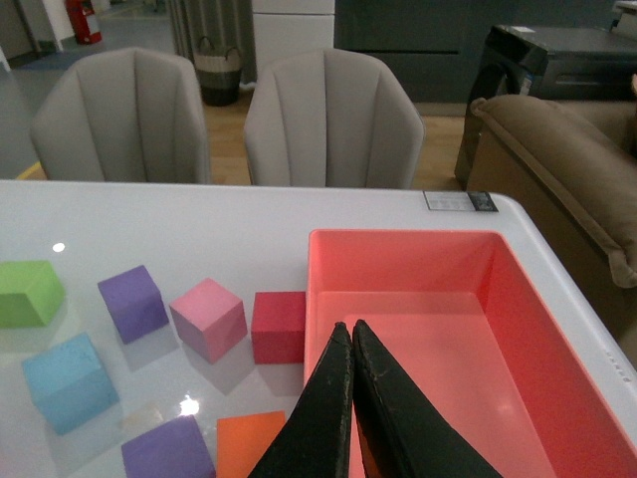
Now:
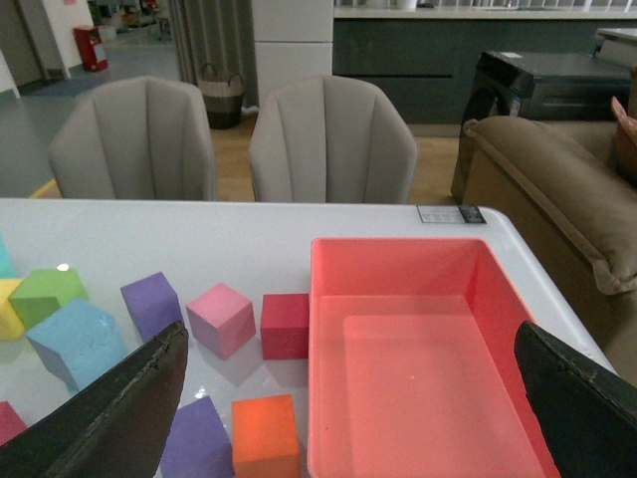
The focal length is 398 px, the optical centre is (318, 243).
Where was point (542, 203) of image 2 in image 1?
[554, 188]
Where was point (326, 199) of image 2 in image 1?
[326, 183]
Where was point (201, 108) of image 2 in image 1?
[193, 82]
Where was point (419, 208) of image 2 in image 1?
[426, 194]
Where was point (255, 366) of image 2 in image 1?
[246, 371]
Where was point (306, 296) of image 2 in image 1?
[302, 294]
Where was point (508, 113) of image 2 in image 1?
[518, 91]
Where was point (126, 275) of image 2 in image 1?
[106, 268]
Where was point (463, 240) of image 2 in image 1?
[476, 232]
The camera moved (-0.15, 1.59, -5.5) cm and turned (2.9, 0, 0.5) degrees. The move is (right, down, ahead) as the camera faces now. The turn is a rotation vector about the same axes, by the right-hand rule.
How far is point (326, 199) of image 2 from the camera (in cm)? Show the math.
Same point in image 1: (326, 183)
Lens distortion: small
With the camera's turn undone = (326, 183) rotated by (-2.9, 0, -0.5) degrees = (326, 203)
Shift in y = 203 - 199 = 4 px, too small to triangulate
Estimated depth ≈ 116.5 cm
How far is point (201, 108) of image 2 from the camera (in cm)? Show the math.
Same point in image 1: (193, 82)
Lens distortion: small
With the camera's turn undone = (193, 82) rotated by (-2.9, 0, -0.5) degrees = (194, 106)
Shift in x = 194 - 201 = -7 px, too small to triangulate
Estimated depth ≈ 110.3 cm
